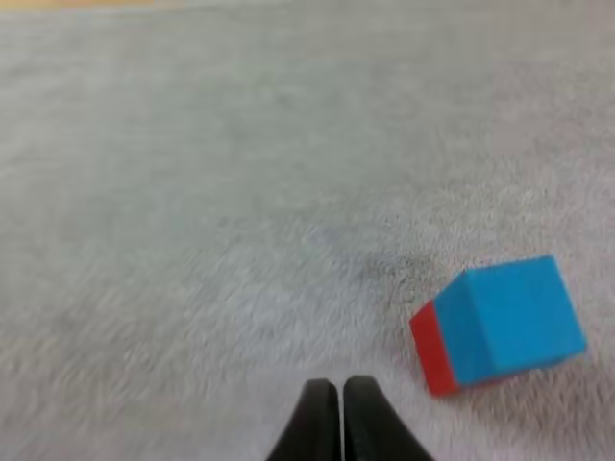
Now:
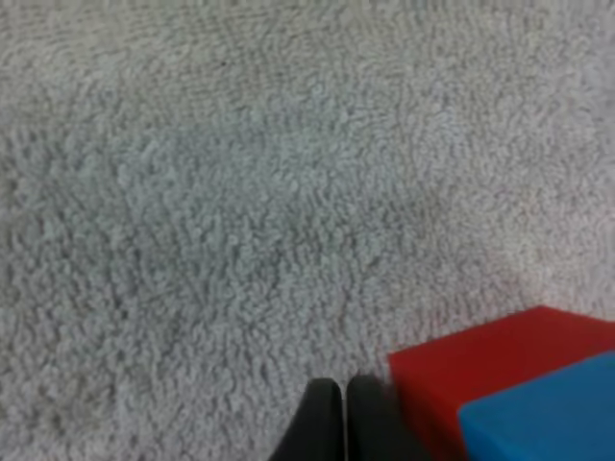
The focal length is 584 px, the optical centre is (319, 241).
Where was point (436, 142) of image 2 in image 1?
[429, 220]
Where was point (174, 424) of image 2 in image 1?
[320, 319]
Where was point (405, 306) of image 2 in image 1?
[417, 283]
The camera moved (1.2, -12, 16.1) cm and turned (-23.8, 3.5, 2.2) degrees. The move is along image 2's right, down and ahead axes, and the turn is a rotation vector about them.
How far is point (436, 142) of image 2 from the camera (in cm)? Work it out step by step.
Match in image 1: (429, 220)
Lens distortion: small
Without the rotation = (429, 220) rotated by (23.8, -3.5, -2.2) degrees = (396, -45)
Parallax in y = -45 − 142 = -187 px
Pixels from centre = -45 − 241 = -286 px
Depth = (focal length × move down − pixels from centre × move ahead) / parallax = (584 × (-12) − (-286) × 16.1) / (-187) = (-7008 − (-4604.6)) / (-187) = -2403.4 / (-187) = 12.9 cm
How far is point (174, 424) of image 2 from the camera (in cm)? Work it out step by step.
Match in image 1: (320, 319)
Lens distortion: small
Without the rotation = (320, 319) rotated by (23.8, -3.5, -2.2) degrees = (281, 72)
Parallax in y = 72 − 424 = -352 px
Pixels from centre = 72 − 241 = -169 px
Depth = (focal length × move down − pixels from centre × move ahead) / parallax = (584 × (-12) − (-169) × 16.1) / (-352) = (-7008 − (-2720.9)) / (-352) = -4287.1 / (-352) = 12.2 cm
